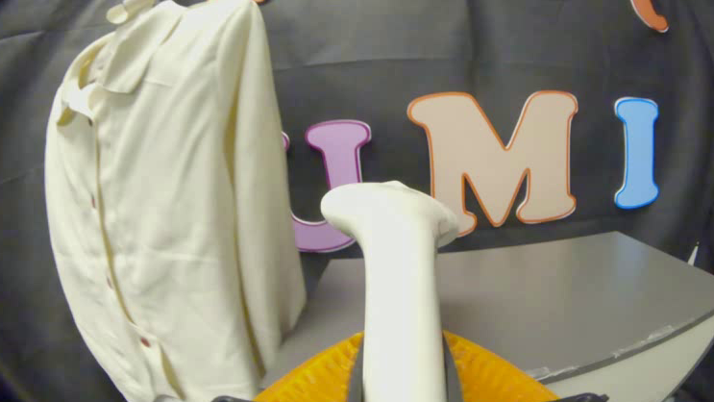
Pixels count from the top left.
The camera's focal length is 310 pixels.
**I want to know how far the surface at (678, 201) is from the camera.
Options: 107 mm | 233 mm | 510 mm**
510 mm

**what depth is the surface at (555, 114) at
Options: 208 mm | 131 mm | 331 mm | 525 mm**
525 mm

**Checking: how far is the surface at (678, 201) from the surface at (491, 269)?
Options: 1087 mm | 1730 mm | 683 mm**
683 mm

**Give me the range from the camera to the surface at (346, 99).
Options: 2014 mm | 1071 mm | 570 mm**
570 mm

